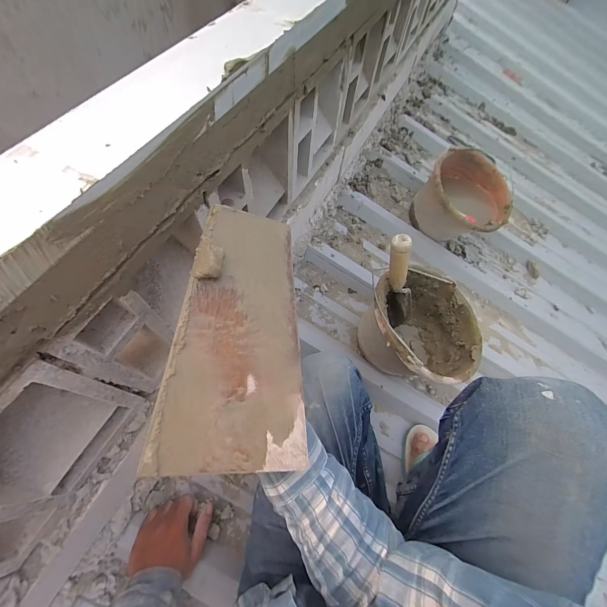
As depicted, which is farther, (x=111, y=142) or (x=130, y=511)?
(x=130, y=511)

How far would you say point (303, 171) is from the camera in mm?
564

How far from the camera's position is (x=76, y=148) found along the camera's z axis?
0.702ft

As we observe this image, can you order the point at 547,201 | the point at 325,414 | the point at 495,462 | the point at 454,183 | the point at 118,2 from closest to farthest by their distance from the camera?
the point at 495,462 → the point at 325,414 → the point at 454,183 → the point at 547,201 → the point at 118,2

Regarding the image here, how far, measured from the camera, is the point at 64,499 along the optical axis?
33.0cm

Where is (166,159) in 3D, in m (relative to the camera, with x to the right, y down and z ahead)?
(-0.116, -0.122, 0.245)

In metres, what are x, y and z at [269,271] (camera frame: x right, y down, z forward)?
(-0.032, -0.030, 0.270)

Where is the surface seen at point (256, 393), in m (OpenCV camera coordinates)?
(-0.037, 0.072, 0.230)

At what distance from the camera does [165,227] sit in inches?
11.02

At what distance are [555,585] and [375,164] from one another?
36.99 inches

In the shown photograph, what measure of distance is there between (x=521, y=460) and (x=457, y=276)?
0.695m

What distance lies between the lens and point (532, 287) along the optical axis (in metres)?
0.917

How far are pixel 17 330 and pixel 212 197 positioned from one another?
0.701 ft

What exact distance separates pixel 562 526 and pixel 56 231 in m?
0.438

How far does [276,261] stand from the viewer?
27.6 centimetres

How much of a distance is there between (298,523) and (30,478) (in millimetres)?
275

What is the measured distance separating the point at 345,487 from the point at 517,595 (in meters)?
0.147

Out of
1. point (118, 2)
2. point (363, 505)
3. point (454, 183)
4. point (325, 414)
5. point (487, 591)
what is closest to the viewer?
point (487, 591)

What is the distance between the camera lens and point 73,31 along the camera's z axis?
105.1 centimetres

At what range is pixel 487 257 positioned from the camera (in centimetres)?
90.8

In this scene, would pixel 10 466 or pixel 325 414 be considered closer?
pixel 10 466

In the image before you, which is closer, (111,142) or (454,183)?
(111,142)

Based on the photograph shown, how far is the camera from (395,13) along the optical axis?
0.623m
